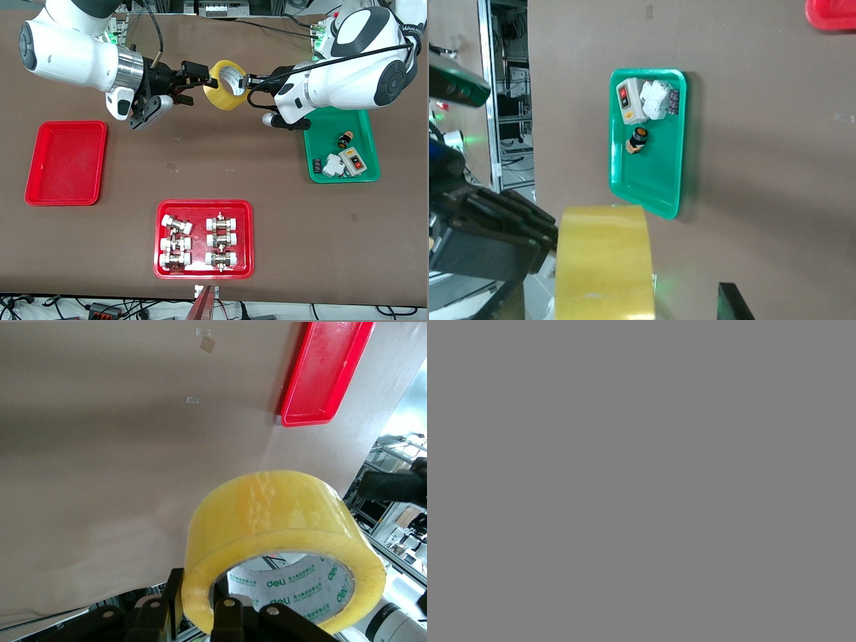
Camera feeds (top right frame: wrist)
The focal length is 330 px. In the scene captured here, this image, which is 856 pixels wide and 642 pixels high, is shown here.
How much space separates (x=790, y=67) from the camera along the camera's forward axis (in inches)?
20.79

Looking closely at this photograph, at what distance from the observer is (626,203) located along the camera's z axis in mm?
912

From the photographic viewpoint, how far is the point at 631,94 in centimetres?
76.4

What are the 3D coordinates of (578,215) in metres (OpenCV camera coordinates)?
(-0.037, 0.032, 0.191)

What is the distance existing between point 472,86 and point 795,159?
0.484 m

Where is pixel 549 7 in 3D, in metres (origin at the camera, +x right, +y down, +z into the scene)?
(-0.312, -0.515, 1.123)

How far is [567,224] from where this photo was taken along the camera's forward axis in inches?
7.16

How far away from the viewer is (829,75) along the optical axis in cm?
48.5

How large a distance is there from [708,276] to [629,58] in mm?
552

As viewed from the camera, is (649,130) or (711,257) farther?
(649,130)

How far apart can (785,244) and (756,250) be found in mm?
61

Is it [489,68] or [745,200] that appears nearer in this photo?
[745,200]

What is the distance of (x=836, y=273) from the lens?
510 mm

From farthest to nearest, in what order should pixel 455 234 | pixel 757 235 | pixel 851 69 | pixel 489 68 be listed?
1. pixel 489 68
2. pixel 757 235
3. pixel 851 69
4. pixel 455 234

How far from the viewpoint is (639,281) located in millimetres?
161

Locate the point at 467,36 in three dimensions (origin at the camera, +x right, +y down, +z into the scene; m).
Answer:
(-1.031, -0.727, 1.964)

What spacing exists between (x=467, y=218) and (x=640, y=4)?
699 millimetres

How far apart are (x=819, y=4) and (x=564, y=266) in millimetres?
502

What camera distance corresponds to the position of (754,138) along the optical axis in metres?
0.594

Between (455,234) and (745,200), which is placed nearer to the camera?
(455,234)

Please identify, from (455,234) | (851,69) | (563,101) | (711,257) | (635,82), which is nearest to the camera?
(455,234)

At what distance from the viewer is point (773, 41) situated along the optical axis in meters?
0.544

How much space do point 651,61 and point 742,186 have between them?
35.8cm
